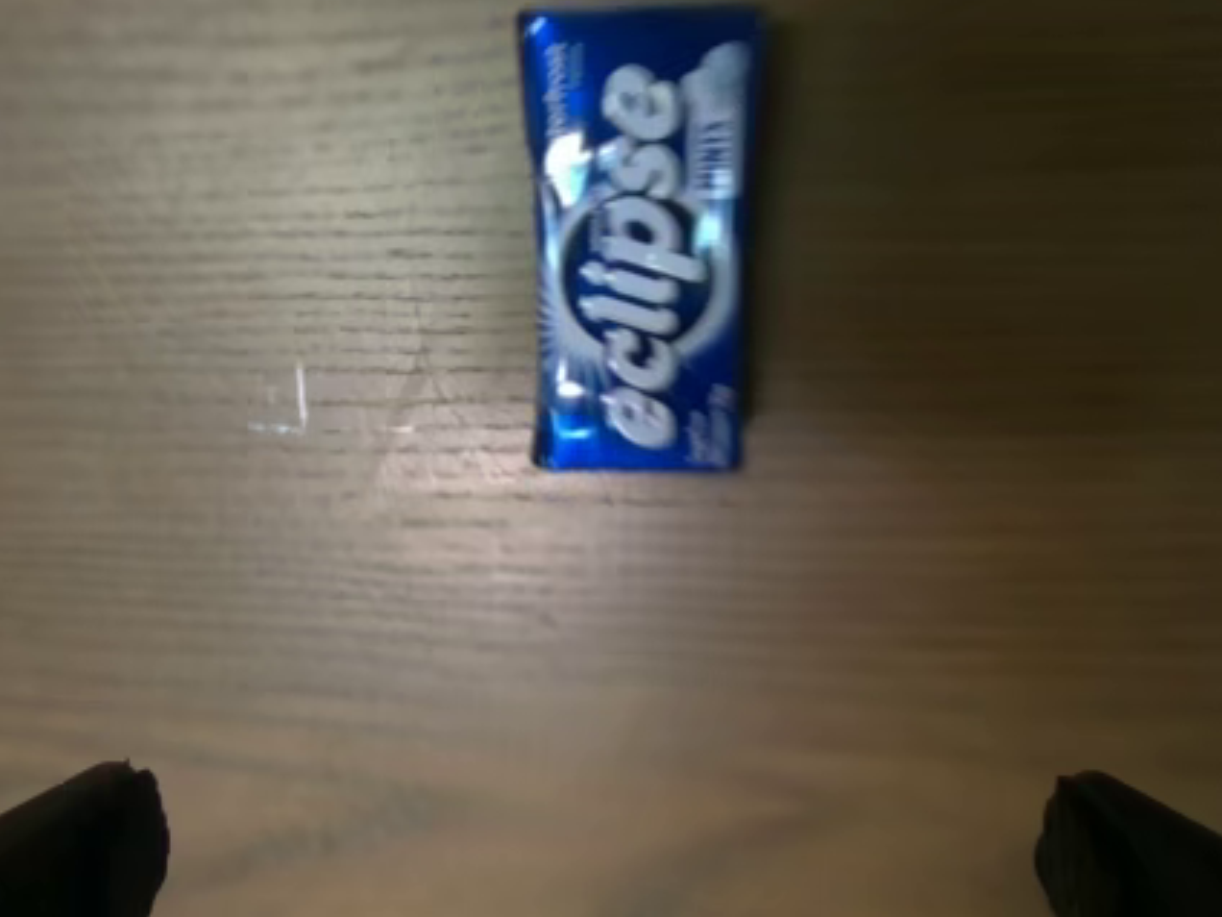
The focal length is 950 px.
The dark blue mint tin near (x=638, y=73) is roughly 3.3 centimeters across.
The longest visible dimension of the dark blue mint tin near (x=638, y=73) is 7.4 centimeters.
